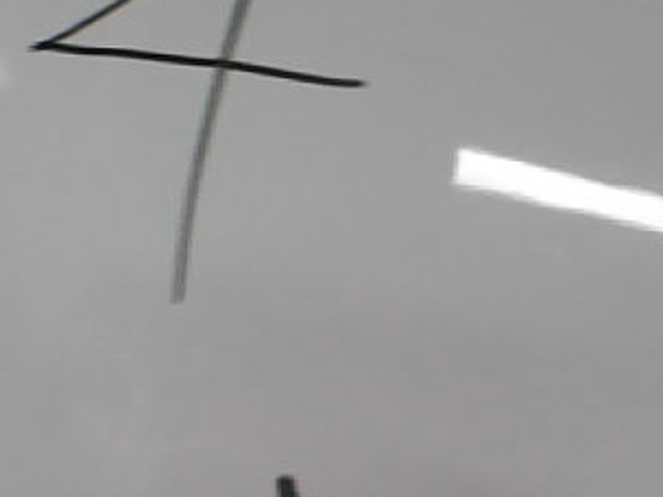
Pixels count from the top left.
How far is it from the point at <1, 260> over to the point at <500, 419>?
(A) 78.2 cm
(B) 18.0 cm
(C) 37.5 cm
(B)
What's the distance from my viewpoint to the point at <116, 190>?
(A) 17.0 cm
(B) 36.7 cm
(C) 7.9 cm
(D) 79.2 cm
(B)
How much distance separates the camera from the point at <321, 467>?
(A) 19.6 cm
(B) 35.4 cm
(B)
How far is the point at <131, 38> to the point at <321, 467>?
(A) 15.8 cm
(B) 4.5 cm
(C) 8.4 cm
(A)
Estimate the camera's range to the point at <500, 419>.
(A) 66.2 cm
(B) 34.4 cm
(C) 245.1 cm
(D) 127.4 cm
(B)
Can you tell if the point at <131, 38> is more than 80 cm away from the camera?
(A) No
(B) Yes
(A)
